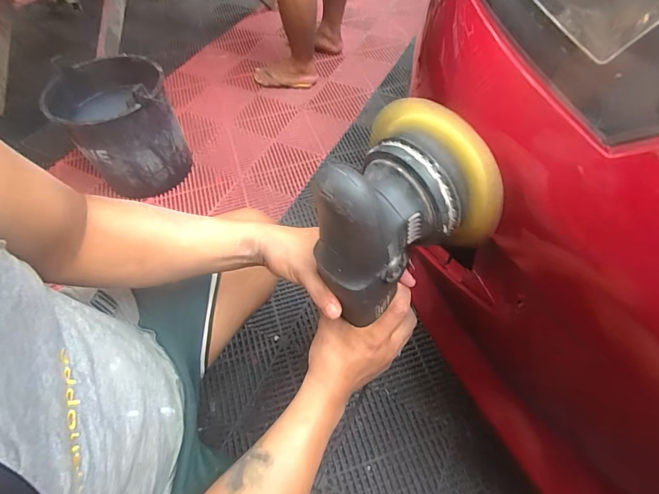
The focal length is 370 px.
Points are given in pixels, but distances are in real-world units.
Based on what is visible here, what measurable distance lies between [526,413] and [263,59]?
1.586 m

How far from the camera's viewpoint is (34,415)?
249 millimetres

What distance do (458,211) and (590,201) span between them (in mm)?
227

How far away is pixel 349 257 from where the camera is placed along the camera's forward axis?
0.331 m

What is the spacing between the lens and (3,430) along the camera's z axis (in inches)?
8.56

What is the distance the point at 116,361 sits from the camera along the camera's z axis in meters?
0.375

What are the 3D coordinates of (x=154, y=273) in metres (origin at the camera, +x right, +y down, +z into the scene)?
(-0.198, 0.030, 0.420)

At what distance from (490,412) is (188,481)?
0.409 m

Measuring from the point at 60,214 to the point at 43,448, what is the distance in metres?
0.192

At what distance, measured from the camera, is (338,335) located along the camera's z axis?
422 millimetres

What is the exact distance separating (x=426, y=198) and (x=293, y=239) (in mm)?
161

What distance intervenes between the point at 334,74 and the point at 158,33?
3.036ft

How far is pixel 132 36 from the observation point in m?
1.754

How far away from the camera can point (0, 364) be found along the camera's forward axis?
23.0 centimetres

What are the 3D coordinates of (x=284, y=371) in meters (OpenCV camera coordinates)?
(-0.098, 0.273, 0.819)

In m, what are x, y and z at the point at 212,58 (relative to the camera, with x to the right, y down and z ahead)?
(-0.525, -0.846, 1.673)

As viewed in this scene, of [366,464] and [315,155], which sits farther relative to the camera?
[315,155]

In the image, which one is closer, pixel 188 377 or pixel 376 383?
pixel 188 377

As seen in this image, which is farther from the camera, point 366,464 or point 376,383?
point 376,383

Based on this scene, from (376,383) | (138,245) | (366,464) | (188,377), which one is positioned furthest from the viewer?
(376,383)

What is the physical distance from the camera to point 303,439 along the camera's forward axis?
373mm

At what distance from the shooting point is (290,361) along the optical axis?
2.713 ft

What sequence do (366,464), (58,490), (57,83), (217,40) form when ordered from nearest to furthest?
(58,490)
(366,464)
(57,83)
(217,40)
